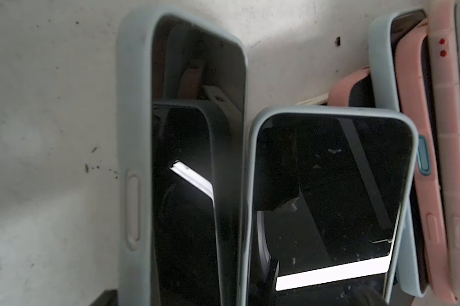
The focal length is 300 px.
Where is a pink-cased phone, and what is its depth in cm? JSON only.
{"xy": [410, 46], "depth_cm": 13.9}
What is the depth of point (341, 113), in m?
0.133
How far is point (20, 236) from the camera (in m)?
0.117
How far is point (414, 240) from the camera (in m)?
0.162
